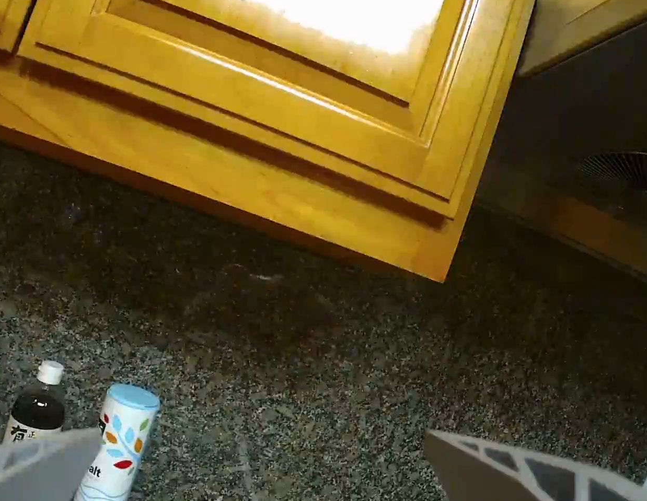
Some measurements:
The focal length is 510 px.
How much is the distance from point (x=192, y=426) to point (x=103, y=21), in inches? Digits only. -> 22.1
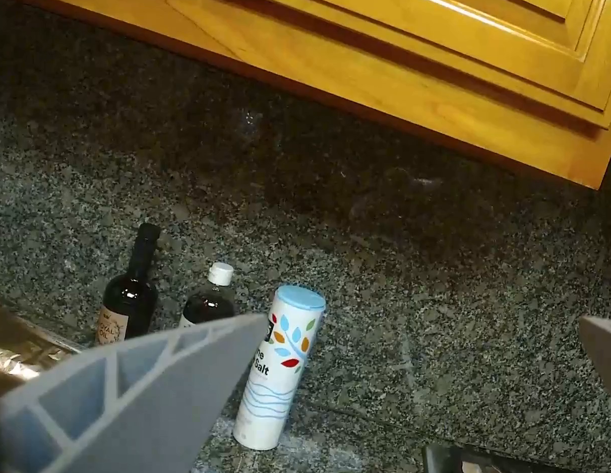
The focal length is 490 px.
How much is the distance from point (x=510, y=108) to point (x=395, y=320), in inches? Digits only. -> 17.0
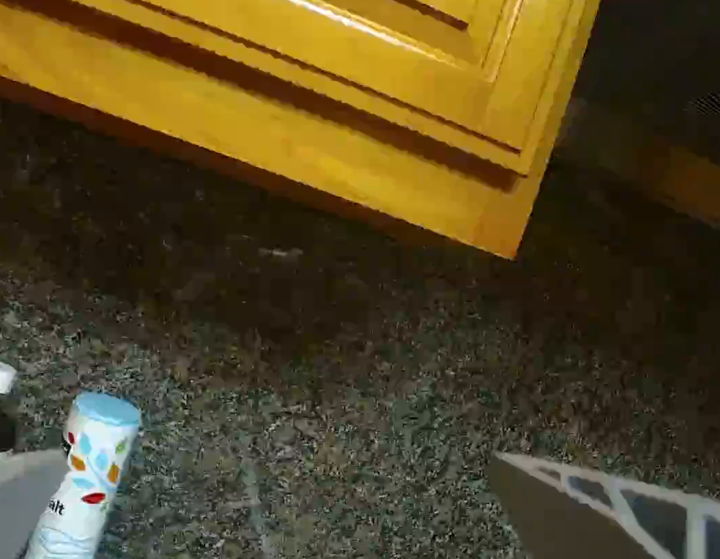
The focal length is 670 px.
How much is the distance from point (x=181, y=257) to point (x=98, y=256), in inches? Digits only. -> 3.5
